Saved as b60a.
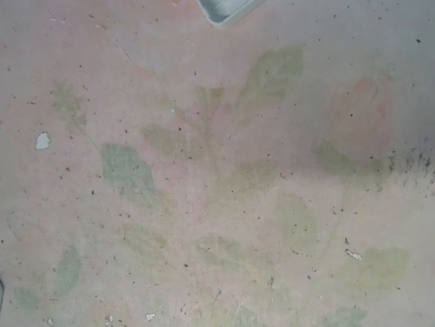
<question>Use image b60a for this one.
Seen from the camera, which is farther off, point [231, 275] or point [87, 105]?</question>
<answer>Point [87, 105]</answer>
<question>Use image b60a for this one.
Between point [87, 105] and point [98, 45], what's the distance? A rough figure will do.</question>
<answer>39 mm</answer>
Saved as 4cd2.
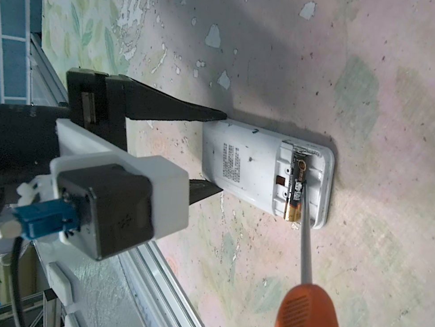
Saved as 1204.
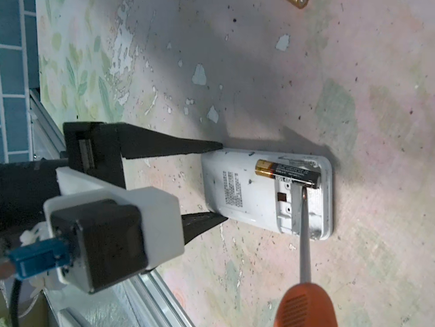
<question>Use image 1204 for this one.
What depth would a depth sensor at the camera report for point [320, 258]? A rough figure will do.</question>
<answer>199 mm</answer>
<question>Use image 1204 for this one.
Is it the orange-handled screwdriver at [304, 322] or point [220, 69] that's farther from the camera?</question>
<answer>Point [220, 69]</answer>
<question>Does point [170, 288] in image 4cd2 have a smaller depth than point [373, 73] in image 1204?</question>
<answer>No</answer>
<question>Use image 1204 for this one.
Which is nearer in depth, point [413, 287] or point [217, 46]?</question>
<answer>Point [413, 287]</answer>
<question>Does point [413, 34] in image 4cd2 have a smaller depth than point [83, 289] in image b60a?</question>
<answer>Yes</answer>
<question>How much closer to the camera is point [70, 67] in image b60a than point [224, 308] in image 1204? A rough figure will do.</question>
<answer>59 mm</answer>
